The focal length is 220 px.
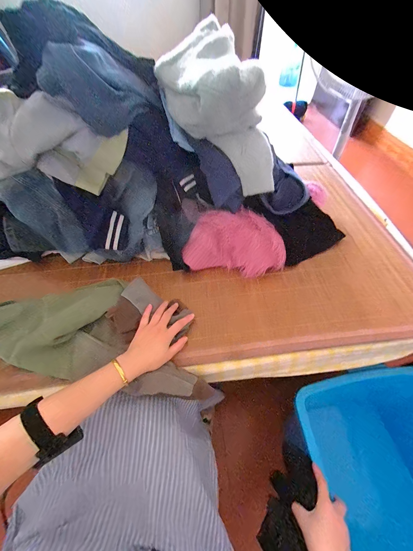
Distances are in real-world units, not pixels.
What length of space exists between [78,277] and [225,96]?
565 mm

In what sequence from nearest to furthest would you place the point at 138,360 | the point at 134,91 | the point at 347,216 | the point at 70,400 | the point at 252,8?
the point at 70,400 → the point at 138,360 → the point at 134,91 → the point at 347,216 → the point at 252,8

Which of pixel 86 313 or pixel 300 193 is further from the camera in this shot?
pixel 300 193

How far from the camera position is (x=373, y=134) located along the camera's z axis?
1.793m

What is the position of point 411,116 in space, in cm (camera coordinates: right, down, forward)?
(147.8, -114.4, 159.2)

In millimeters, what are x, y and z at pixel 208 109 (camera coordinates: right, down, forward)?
(4, -351, 466)

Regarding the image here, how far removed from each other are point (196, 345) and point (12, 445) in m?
0.315

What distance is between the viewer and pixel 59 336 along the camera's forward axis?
1.564 feet

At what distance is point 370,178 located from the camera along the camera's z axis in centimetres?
188.6

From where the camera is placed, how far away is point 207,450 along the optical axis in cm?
48.0

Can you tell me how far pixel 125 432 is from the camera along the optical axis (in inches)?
16.30

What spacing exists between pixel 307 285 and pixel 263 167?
31.7cm

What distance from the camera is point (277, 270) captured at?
0.590 meters

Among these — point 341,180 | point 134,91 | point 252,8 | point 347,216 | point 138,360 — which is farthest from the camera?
point 252,8

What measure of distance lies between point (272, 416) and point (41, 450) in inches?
27.25

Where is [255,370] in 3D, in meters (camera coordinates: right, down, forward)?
(0.107, 0.209, 0.486)

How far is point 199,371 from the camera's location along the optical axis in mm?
463

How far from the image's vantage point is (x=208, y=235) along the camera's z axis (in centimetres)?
58.2

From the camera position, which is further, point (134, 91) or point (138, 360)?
point (134, 91)

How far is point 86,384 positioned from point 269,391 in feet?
2.176

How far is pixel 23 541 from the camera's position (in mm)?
348

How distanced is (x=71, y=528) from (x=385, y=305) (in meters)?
0.728

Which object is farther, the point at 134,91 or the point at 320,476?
the point at 134,91
